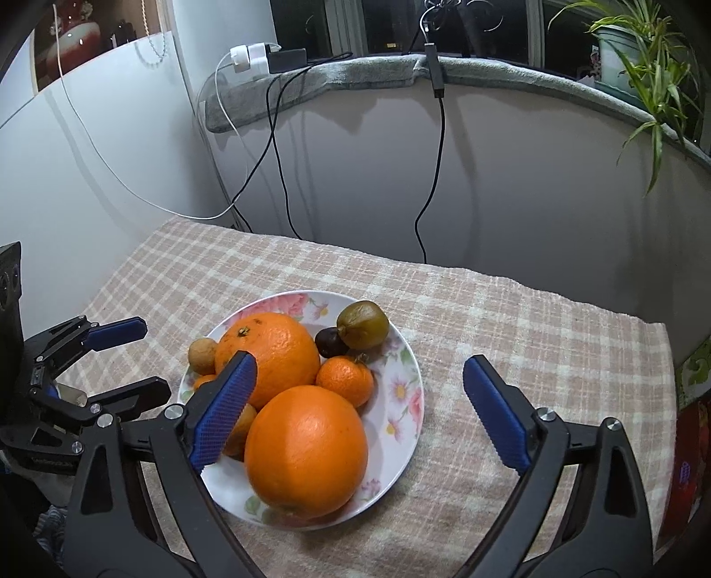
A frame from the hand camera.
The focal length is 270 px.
From this vantage point, how far off is pixel x=165, y=395 (inches)?
4.6 inches.

For pixel x=173, y=303 and pixel x=550, y=253, whose distance to the camera is larger?
Pixel x=550, y=253.

Need depth of pixel x=330, y=307 from the camera. (in inches)
8.4 inches.

distance camera pixel x=235, y=238
(in inches)
13.6 inches.

How far is pixel x=241, y=287 from pixel x=165, y=395 (inches)?
7.0 inches.

